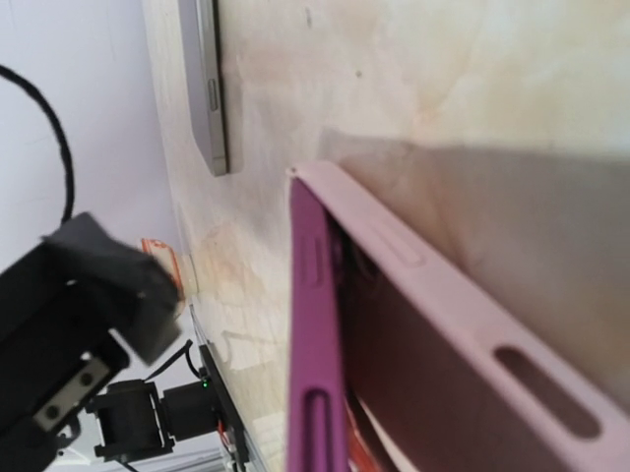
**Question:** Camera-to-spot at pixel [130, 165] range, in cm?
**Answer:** 69.8 centimeters.

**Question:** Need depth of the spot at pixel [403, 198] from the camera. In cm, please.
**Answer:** Maybe 10.8 centimeters.

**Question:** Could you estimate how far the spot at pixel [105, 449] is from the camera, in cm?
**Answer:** Its depth is about 47.7 centimeters.

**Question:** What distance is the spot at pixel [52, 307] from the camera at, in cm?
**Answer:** Estimated at 18.9 centimeters.

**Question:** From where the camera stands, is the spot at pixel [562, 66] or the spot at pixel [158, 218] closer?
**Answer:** Pretty sure it's the spot at pixel [562, 66].

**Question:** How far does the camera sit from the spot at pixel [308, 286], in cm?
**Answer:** I'd estimate 8.4 centimeters.

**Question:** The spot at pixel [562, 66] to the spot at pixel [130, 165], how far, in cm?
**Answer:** Roughly 70.6 centimeters.

